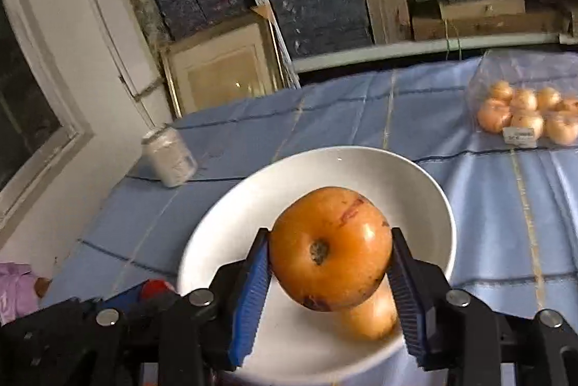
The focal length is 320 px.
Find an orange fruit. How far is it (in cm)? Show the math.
Pixel: (330, 247)
Endpoints: (279, 281), (385, 218)
Span in pixels = sqrt((385 - 279)^2 + (281 - 218)^2) = 123 px
True span: about 4.6 cm
Distance = focal length * true span / span in pixels = 320 * 4.6 / 123 = 12.0 cm
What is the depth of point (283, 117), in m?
0.541
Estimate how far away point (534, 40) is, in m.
1.010
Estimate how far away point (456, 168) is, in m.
0.330
